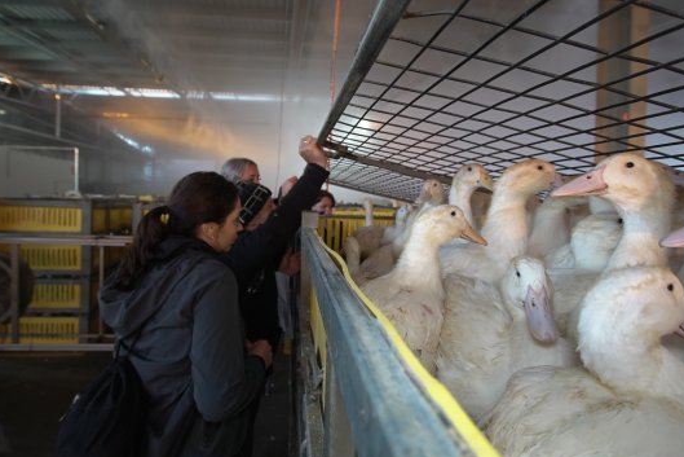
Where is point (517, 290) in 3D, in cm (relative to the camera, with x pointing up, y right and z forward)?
(-20, 57, 139)

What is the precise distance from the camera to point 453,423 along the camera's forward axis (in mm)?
277

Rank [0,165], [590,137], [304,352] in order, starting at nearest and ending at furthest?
[304,352] < [590,137] < [0,165]

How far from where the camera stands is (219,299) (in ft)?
3.71

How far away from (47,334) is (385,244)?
322 cm

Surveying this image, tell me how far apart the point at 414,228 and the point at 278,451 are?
1865mm

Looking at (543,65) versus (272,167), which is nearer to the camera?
(543,65)

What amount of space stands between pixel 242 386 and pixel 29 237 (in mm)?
3355

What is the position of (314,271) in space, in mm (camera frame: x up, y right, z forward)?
(-84, -55, 837)

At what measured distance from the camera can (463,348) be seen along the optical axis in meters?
1.42

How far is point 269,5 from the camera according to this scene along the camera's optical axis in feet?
21.0

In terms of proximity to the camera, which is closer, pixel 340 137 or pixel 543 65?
pixel 340 137

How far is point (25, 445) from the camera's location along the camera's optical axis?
2593 millimetres

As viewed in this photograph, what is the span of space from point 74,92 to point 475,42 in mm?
11109

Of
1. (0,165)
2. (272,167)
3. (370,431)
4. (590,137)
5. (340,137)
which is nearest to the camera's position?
(370,431)

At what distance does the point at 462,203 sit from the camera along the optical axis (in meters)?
2.26

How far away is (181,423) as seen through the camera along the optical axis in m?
1.16

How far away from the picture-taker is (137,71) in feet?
28.9

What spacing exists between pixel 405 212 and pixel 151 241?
2.07m

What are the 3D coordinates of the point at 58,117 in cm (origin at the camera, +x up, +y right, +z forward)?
(293, -747, 1058)

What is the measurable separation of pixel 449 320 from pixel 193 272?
0.90 m

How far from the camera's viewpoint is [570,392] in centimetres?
97

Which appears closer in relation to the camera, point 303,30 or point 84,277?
point 84,277
